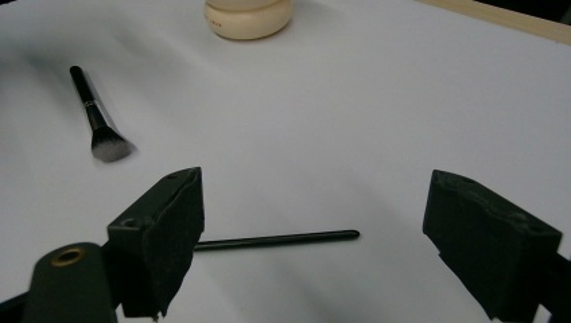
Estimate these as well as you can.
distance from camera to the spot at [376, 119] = 24.0cm
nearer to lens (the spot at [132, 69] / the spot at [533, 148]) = the spot at [533, 148]
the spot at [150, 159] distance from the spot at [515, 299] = 22.9cm
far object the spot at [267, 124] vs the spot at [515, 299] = the spot at [267, 124]
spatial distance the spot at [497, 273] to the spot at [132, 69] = 34.7cm
